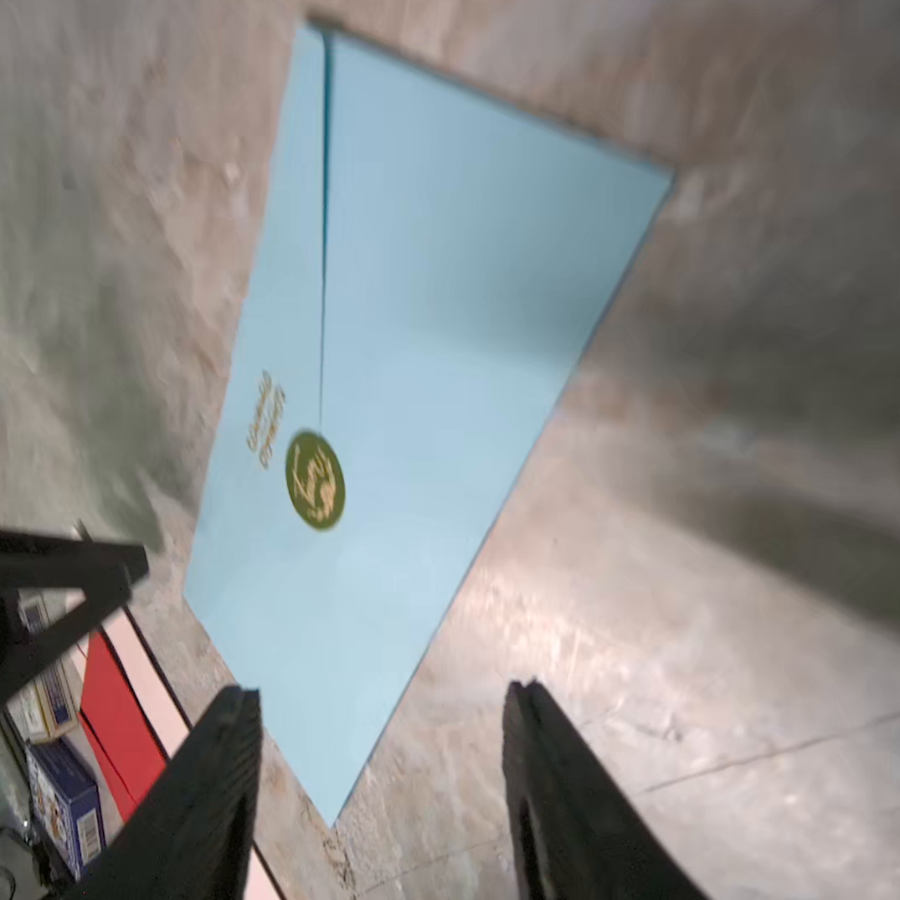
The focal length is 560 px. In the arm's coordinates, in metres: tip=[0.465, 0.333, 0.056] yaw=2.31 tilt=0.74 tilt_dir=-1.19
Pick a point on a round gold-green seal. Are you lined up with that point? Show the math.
Round gold-green seal: at (314, 472)
Where the gripper would land if lowered straight down: (522, 578)
Gap right in the picture ~ -0.077 m
Gap up in the picture ~ 0.005 m
Picture right, in the arm's axes = (cos(yaw), sin(yaw)) = (cos(2.31), sin(2.31)) = (-0.674, 0.739)
Picture up, in the arm's axes = (-sin(yaw), cos(yaw)) = (-0.739, -0.674)
Move = gap right * picture right + gap up * picture up = -0.077 * (-0.674, 0.739) + 0.005 * (-0.739, -0.674) = (0.048, -0.060) m
New position = tip + move = (0.465, 0.333) + (0.048, -0.060) = (0.513, 0.273) m
Length of the move = sqrt(0.048**2 + (-0.060)**2) = 0.077 m
Lined up (within 0.02 m)? 0.077 >= 0.02, so no
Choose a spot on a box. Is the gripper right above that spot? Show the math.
Box: at (57, 772)
Where the gripper would land if lowered straight down: (522, 578)
Gap right in the picture ~ -0.342 m
Gap up in the picture ~ -0.274 m
Picture right, in the arm's axes = (cos(yaw), sin(yaw)) = (cos(2.31), sin(2.31)) = (-0.674, 0.739)
Picture up, in the arm's axes = (-sin(yaw), cos(yaw)) = (-0.739, -0.674)
Move = gap right * picture right + gap up * picture up = -0.342 * (-0.674, 0.739) + (-0.274) * (-0.739, -0.674) = (0.433, -0.068) m
New position = tip + move = (0.465, 0.333) + (0.433, -0.068) = (0.898, 0.265) m
Length of the move = sqrt(0.433**2 + (-0.068)**2) = 0.438 m
Lined up (within 0.02 m)? 0.438 >= 0.02, so no
